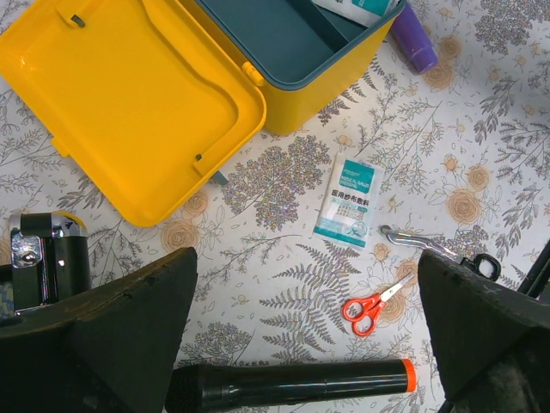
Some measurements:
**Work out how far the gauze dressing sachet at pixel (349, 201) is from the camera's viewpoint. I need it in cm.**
~42.0 centimeters

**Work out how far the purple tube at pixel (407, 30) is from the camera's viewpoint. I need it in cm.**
~43.8 centimeters

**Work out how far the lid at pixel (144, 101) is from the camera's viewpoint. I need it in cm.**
~33.4 centimeters

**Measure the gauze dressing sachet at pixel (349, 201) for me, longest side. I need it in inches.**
~3.8 inches

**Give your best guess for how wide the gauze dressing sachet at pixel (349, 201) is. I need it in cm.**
~5.7 centimeters

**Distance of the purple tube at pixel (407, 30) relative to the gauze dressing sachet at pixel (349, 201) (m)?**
~0.218 meters

